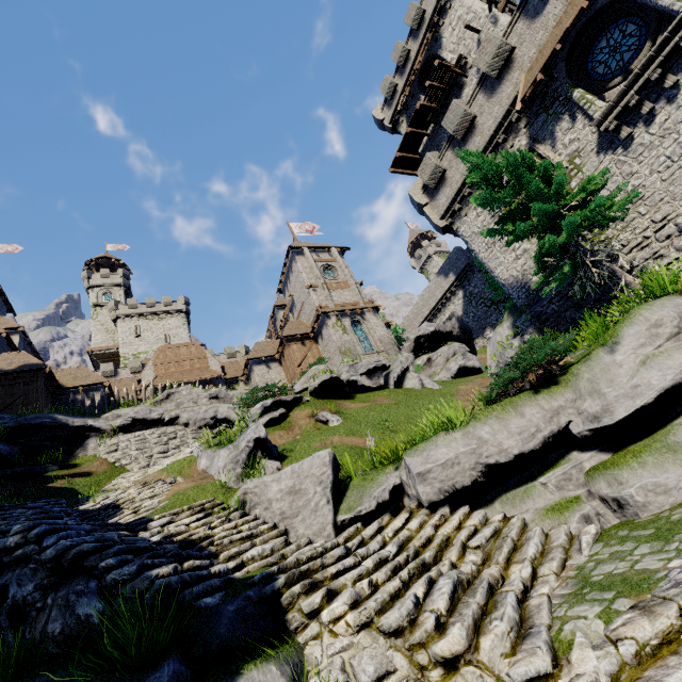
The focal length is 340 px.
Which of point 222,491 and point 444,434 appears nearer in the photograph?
point 444,434

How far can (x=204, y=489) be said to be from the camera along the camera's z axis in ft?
30.1

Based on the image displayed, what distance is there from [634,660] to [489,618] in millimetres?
1243

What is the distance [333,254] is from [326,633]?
35.9 meters

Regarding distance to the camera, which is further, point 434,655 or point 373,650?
point 373,650

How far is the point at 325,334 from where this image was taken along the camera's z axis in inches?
1245

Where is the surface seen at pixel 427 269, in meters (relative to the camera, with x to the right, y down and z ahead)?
(18.67, -15.46, 73.31)

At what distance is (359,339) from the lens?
31688 mm

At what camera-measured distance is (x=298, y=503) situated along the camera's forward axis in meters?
7.37

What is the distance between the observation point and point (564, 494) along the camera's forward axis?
6363mm

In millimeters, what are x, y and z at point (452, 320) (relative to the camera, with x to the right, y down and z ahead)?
(9149, -1707, 28016)

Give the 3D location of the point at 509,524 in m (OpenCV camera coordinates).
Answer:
(3.01, 3.28, 6.09)

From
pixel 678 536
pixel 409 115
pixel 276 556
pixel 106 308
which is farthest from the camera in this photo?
pixel 106 308

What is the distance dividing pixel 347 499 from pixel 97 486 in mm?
13510

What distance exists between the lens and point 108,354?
5225 cm

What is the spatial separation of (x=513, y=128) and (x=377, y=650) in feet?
69.8

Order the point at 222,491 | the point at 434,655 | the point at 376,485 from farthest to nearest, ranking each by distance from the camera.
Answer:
the point at 222,491 > the point at 376,485 > the point at 434,655

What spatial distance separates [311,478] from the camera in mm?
7516

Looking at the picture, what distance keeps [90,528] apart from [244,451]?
433cm

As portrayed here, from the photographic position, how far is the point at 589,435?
6332 mm

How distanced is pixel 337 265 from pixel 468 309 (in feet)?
49.6

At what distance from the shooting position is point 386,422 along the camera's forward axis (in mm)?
13688

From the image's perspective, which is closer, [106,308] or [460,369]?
[460,369]
